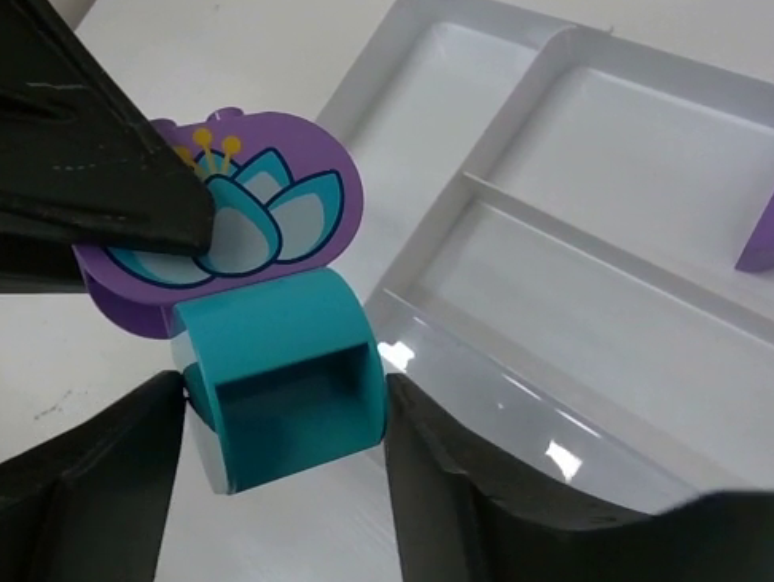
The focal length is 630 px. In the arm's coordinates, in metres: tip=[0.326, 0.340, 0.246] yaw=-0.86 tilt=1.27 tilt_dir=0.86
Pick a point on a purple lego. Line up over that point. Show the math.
Purple lego: pixel (244, 224)
Where the gripper would land: (281, 386)
Offset right in the image ~ 0.007 m, ignoring height (the point only appears left of the landing spot because of the viewpoint)
Offset up in the image ~ 0.027 m
Image right, in the arm's axes = (cos(yaw), sin(yaw)) = (cos(-0.86), sin(-0.86)) = (0.652, -0.758)
Image up, in the arm's axes = (-sin(yaw), cos(yaw)) = (0.758, 0.652)
Move = offset right * image right + offset up * image up = 0.007 * (0.652, -0.758) + 0.027 * (0.758, 0.652) = (0.025, 0.012) m
New position = tip + move = (0.326, 0.340) + (0.025, 0.012) = (0.351, 0.352) m
Length of the move = sqrt(0.025**2 + 0.012**2) = 0.028 m
Lined up before moving (within 0.02 m)? 0.028 >= 0.02, so no
